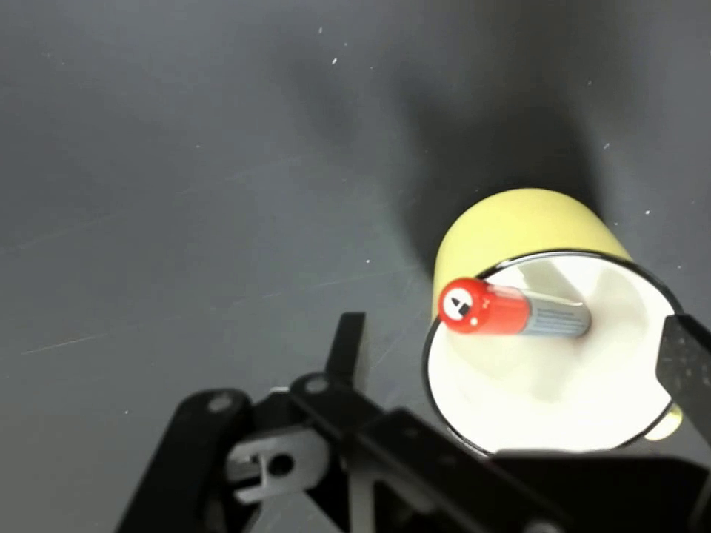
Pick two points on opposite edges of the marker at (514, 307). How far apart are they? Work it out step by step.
Physical size ≈ 1.5 cm
Endpoints: (512, 333), (516, 288)
Apparent size = √((516 - 512)² + (333 - 288)²) = 45 px
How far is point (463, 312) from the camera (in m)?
0.161
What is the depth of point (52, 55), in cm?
23.7
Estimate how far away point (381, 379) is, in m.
0.310
